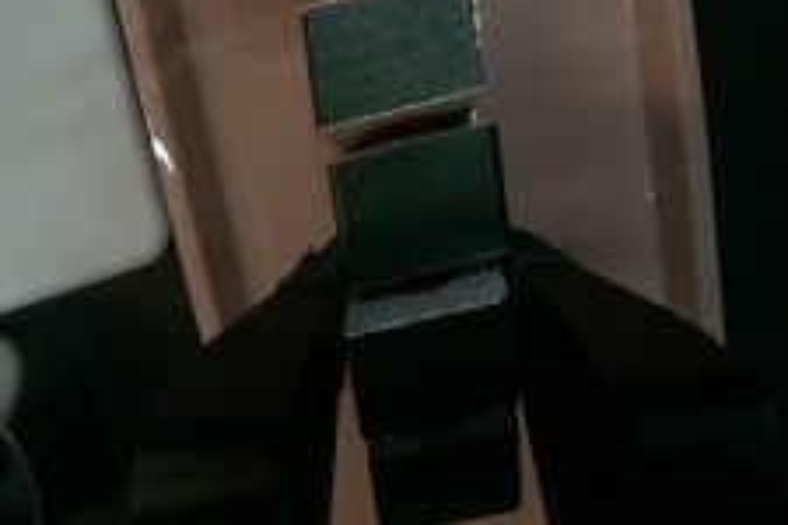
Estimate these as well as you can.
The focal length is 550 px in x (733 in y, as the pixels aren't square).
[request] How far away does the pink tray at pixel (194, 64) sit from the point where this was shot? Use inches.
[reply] 6.4 inches
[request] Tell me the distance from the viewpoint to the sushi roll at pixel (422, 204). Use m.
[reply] 0.106 metres
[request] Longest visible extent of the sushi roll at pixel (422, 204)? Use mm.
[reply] 32 millimetres
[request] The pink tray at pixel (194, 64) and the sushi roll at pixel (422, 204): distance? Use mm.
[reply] 91 millimetres
